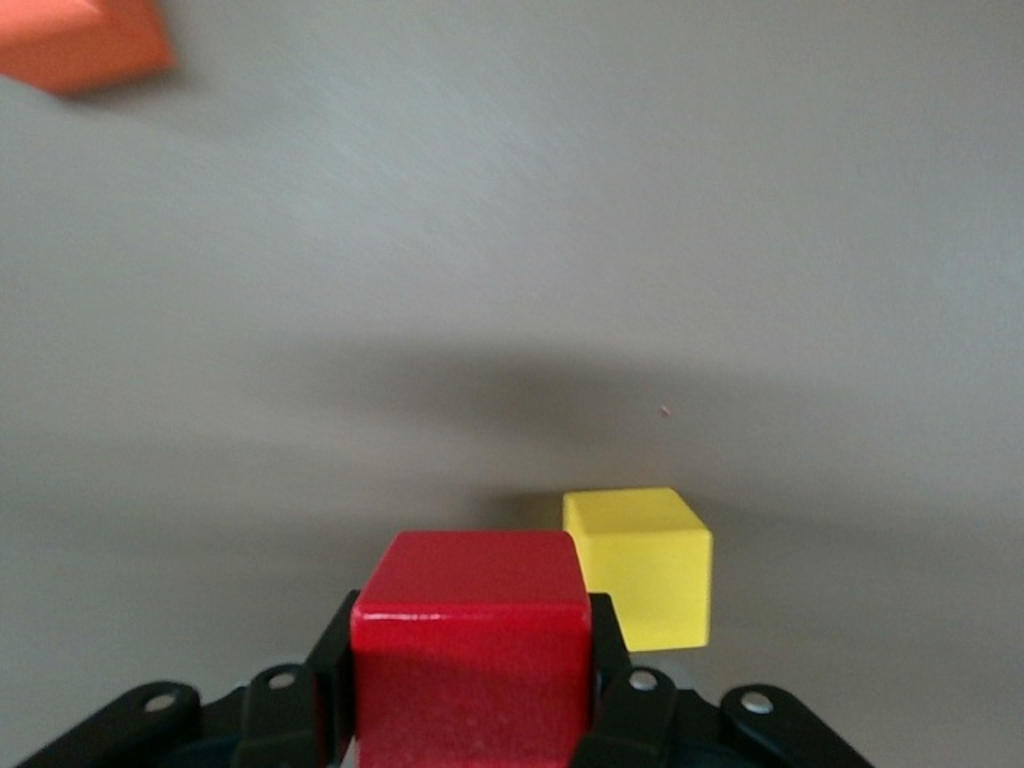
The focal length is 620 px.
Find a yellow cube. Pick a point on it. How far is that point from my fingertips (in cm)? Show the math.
Where the fingertips would meet: at (478, 625), depth ≈ 16.4 cm
Yellow cube: at (642, 543), depth ≈ 22.2 cm
Ahead = object depth − fingertip depth = 22.2 − 16.4 = 5.8 cm
Right of the fingertips ≈ 5.5 cm
Down from the fingertips ≈ -0.8 cm
Straight-line distance = √(ahead² + right² + down²) = √(5.8² + 5.5² + (-0.8)²) = 8.0 cm
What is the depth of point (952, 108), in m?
0.245
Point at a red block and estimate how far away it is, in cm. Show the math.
Pixel: (471, 620)
Edges: (354, 649), (589, 649)
Size in the image = 589 − 354 = 235 px
Actual size ≈ 4.9 cm
Distance from the camera = focal length × actual size / size in the image = 620 × 4.9 / 235 = 12.9 cm
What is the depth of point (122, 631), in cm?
27.0
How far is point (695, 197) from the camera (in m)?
0.246
